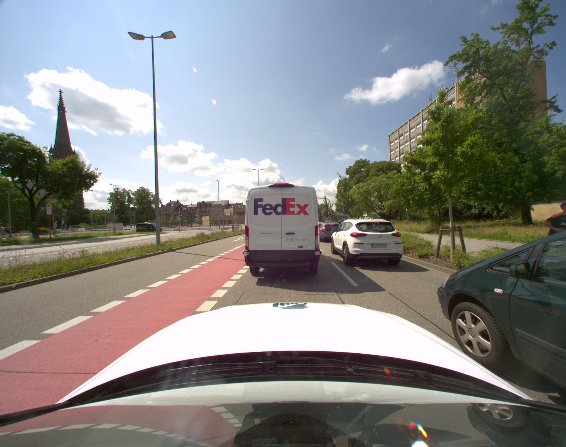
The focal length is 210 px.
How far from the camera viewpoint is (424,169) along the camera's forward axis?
739cm

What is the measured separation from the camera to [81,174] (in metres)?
25.1

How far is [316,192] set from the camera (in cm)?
562

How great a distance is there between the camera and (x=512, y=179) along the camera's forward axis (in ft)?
45.2

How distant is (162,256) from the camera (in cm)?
969

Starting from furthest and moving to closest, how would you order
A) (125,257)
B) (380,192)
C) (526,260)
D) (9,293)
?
(380,192) → (125,257) → (9,293) → (526,260)

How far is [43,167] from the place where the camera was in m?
23.0

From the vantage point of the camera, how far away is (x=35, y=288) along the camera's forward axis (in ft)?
16.8

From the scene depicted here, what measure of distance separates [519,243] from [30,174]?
3565cm

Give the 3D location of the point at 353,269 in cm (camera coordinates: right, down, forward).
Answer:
(212, 149, 674)

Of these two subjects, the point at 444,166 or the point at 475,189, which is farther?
the point at 475,189

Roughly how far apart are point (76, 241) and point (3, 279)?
19.5 meters

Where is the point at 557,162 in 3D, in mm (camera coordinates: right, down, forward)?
(15271, -3328, 11945)

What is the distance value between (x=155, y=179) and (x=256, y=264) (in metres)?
10.3

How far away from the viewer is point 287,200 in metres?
5.51

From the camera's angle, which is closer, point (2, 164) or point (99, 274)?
point (99, 274)

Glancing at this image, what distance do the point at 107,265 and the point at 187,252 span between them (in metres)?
3.77

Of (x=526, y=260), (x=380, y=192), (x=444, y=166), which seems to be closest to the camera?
(x=526, y=260)

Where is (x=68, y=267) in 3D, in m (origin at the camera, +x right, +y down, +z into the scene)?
(-6.74, 1.39, 6.53)

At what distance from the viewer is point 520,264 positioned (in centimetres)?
181

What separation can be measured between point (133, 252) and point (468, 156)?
12973 millimetres

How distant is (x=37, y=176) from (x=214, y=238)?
2242cm

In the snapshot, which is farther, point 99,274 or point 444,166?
point 444,166
